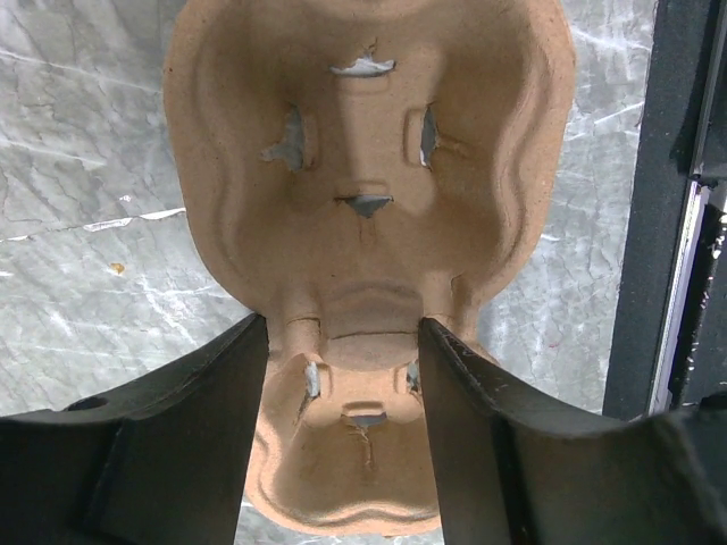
Prompt: Of the two, the spot at pixel <340, 420> and the spot at pixel <140, 131>, which one is farther back?
Response: the spot at pixel <340, 420>

Prompt: The spot at pixel <140, 131> is how far from the spot at pixel <340, 420>?
Response: 5.8 inches

Prompt: I'm trying to figure out if the spot at pixel <679, 476> or the spot at pixel <349, 182> is closer to the camera. Which?
Response: the spot at pixel <679, 476>

Prompt: Taking depth into account, what's the distance between the spot at pixel <509, 268> and the spot at pixel <385, 92>?
Response: 2.7 inches

Prompt: What depth would a depth sensor at the camera report for the spot at pixel <259, 136>?
Response: 5.4 inches

Prompt: Between the spot at pixel <349, 182> and the spot at pixel <679, 476>, what's the distance?
Response: 5.4 inches

Prompt: From where this photo was taken, how far away is the spot at pixel <509, 268>?
Response: 5.3 inches

